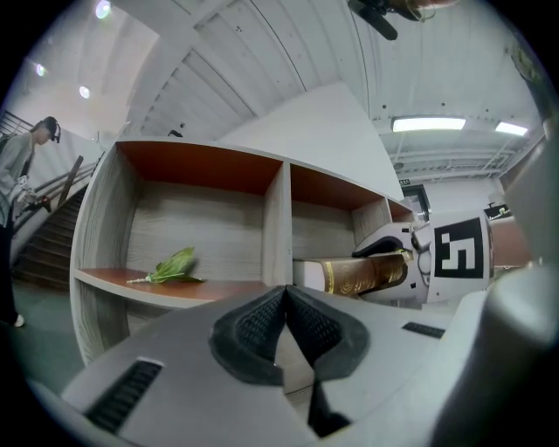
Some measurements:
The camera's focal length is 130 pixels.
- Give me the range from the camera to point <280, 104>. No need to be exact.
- About 1249 mm.
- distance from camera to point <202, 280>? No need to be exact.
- About 204 mm.
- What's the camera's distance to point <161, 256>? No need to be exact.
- About 204 mm.
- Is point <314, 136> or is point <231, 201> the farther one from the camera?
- Point <314, 136>.
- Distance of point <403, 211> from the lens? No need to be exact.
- About 401 mm.
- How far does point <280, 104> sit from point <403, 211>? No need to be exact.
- About 1667 mm.
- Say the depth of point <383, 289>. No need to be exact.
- About 155 mm.
